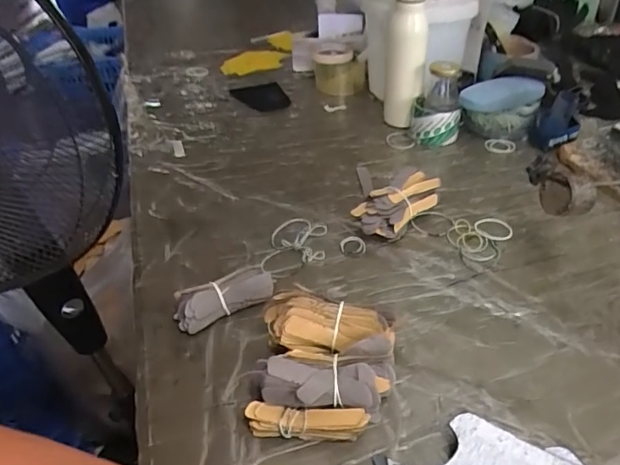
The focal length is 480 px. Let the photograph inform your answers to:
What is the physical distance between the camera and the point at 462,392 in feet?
1.425

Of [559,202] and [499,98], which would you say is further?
[499,98]

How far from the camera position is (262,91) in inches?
38.00

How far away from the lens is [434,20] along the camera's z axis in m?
0.800

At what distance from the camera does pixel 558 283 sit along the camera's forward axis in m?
0.531

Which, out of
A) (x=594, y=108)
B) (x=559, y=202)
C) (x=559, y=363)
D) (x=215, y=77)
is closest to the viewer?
(x=559, y=363)

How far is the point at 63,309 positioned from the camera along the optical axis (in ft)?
2.374

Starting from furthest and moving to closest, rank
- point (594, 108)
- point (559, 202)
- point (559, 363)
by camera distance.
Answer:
point (594, 108), point (559, 202), point (559, 363)

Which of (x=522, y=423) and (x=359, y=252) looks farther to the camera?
(x=359, y=252)

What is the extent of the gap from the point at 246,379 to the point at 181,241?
22.1cm

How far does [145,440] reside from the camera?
1.340 ft

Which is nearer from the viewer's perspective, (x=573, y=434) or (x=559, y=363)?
(x=573, y=434)

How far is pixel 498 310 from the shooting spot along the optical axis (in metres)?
0.507

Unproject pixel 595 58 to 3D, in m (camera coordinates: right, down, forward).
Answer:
(0.644, -0.394, 1.026)

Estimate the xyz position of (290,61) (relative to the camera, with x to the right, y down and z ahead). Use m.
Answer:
(-0.041, -0.386, 1.089)

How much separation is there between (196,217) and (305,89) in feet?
1.583

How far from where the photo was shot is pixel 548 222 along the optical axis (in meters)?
0.625

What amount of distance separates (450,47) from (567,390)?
0.670 m

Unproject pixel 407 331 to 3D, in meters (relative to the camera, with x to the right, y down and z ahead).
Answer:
(0.102, 0.102, 0.495)

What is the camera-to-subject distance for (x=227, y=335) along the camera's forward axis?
19.71 inches

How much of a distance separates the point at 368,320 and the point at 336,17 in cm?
84.7

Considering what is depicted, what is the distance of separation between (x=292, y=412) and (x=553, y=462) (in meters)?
0.212

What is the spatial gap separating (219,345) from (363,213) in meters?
0.228
